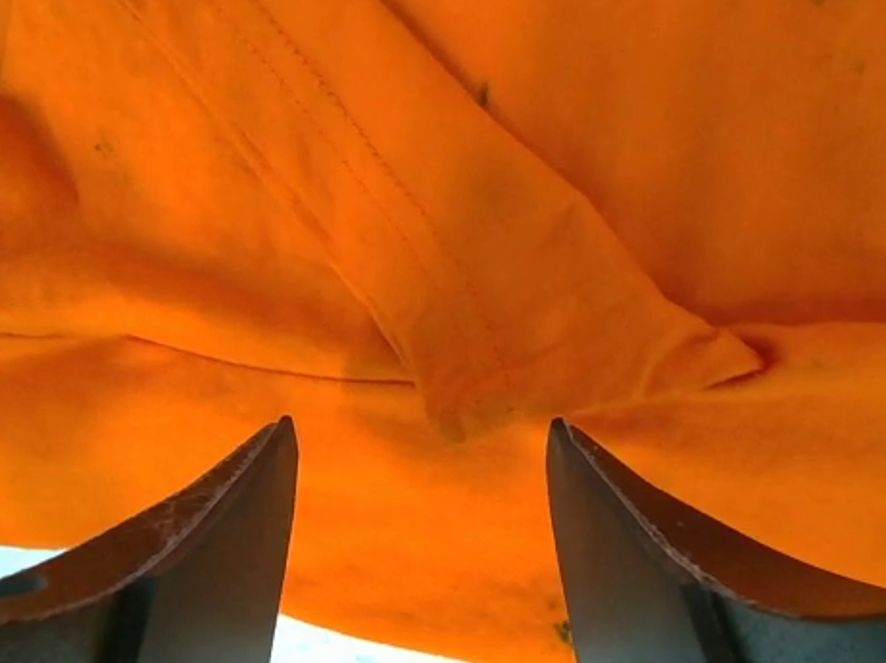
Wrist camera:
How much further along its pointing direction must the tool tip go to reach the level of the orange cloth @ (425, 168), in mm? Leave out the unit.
45
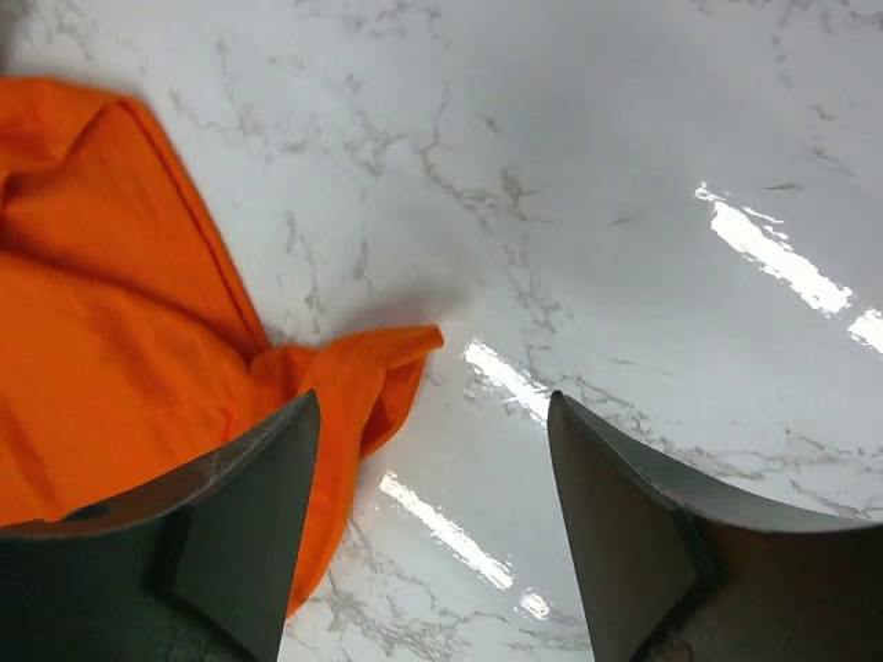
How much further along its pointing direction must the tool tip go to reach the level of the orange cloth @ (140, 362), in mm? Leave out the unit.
78
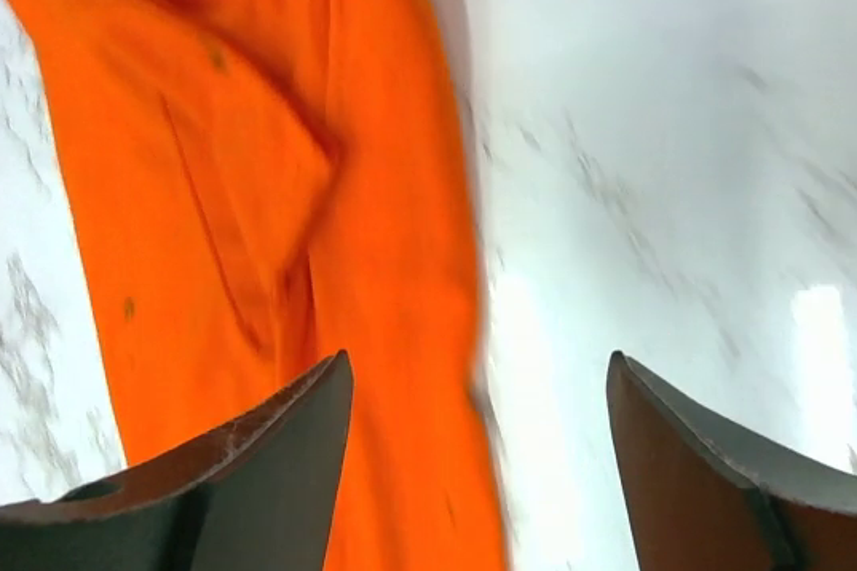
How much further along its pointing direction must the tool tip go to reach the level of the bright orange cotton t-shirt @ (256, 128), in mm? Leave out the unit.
117
